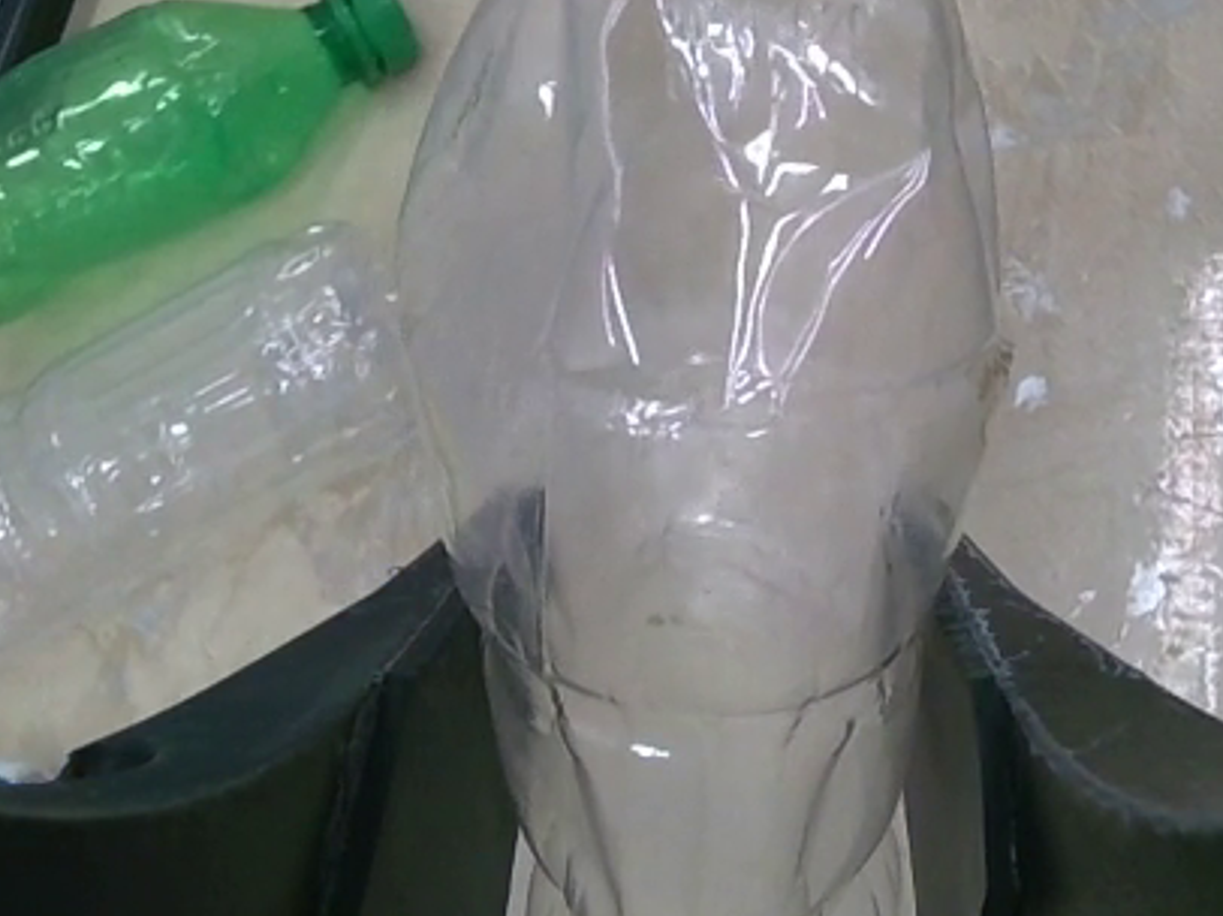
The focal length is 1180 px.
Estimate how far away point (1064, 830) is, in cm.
6.2
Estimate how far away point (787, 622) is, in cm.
8.8
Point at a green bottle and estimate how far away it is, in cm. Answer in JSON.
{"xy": [140, 128], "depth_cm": 31.7}
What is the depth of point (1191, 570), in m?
0.30
